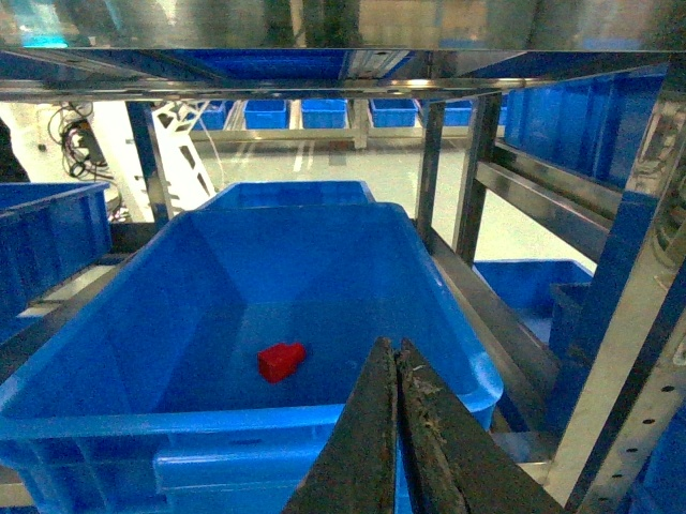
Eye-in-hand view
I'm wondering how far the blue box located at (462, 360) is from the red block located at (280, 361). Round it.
27 centimetres
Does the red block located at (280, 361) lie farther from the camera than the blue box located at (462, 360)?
Yep
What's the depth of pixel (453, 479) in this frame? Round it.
7 centimetres
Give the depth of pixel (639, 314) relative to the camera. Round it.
34 centimetres
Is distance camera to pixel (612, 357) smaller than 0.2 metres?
Nope
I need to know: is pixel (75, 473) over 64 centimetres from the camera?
Nope
